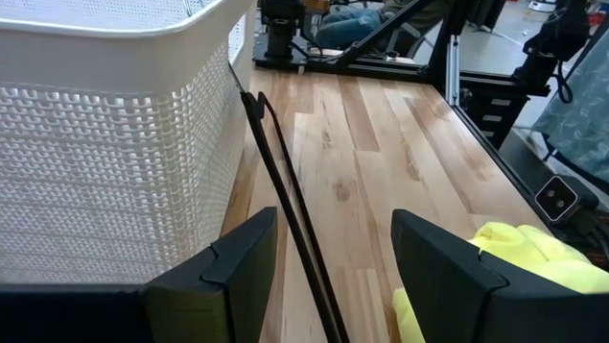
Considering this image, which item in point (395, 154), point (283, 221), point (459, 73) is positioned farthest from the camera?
point (459, 73)

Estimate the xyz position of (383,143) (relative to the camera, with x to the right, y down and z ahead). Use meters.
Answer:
(0.126, -0.045, 0.499)

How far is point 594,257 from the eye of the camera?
1.051ft

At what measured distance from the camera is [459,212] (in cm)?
38.1

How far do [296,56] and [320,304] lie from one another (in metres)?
0.603

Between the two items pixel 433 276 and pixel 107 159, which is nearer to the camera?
pixel 433 276

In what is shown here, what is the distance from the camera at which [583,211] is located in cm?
34.0

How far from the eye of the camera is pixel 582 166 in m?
2.172

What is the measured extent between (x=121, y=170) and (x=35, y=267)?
12.2 cm

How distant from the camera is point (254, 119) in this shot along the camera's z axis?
23.6 cm

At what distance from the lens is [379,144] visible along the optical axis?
0.494 meters

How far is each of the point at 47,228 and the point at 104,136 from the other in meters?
0.087

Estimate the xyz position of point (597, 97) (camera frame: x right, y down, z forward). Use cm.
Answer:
(200.7, -50.6, 209.7)

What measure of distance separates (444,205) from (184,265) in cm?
38.3

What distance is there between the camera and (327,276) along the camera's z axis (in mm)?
288

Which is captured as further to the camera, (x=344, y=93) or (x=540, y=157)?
(x=540, y=157)

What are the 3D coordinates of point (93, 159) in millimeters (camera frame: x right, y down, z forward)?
(-97, -6, 143)

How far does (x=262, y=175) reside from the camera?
15.70 inches

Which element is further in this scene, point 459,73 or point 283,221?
point 459,73

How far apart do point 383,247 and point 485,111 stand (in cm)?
63.5

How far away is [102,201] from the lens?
0.161m

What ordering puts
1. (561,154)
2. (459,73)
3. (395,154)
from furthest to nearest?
(561,154)
(459,73)
(395,154)

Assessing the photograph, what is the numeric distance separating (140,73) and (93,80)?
0.70 inches
